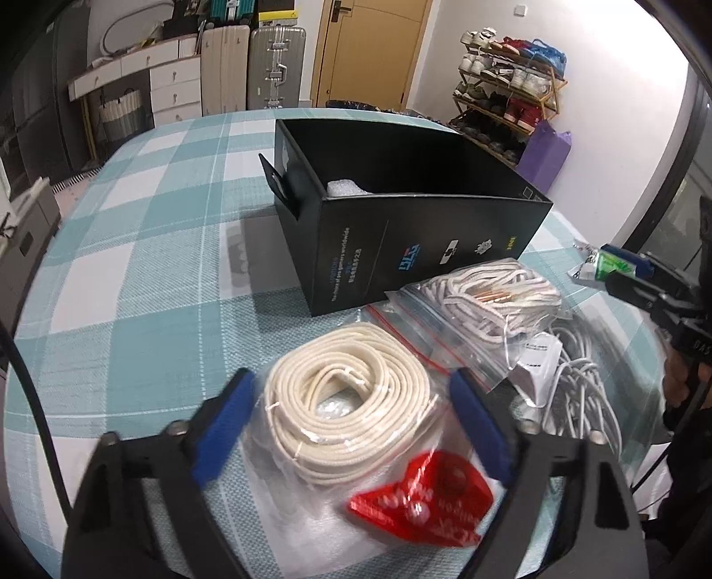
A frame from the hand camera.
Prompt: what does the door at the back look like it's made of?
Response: wood

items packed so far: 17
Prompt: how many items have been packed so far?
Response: 17 items

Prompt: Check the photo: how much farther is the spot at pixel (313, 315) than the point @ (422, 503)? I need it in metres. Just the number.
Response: 0.072

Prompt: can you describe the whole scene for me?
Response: a table with a blue and white checked cloth holds an open black box, some bundled white cables in clear bags and a shiny red packet. a dark gripper with blue pads is in the foreground, and another one on the right is holding a small packet. behind the table there are suitcases, white drawers, a door and a rack full of shoes.

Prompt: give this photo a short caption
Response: gripper reaching for a bagged cable coil

